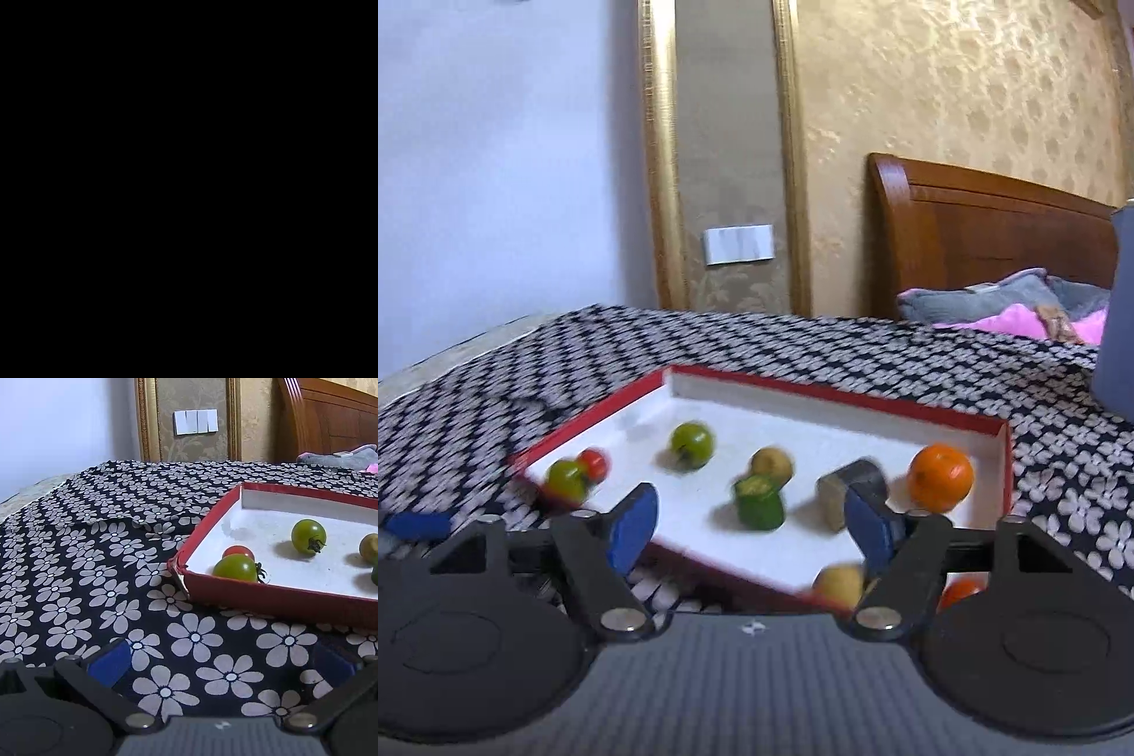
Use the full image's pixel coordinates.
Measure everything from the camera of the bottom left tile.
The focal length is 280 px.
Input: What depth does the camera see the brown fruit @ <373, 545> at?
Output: ~213 millimetres
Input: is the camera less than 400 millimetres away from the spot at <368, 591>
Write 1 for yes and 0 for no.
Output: 1
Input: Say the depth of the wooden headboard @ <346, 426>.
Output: ~1170 millimetres
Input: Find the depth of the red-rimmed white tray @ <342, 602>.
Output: ~155 millimetres
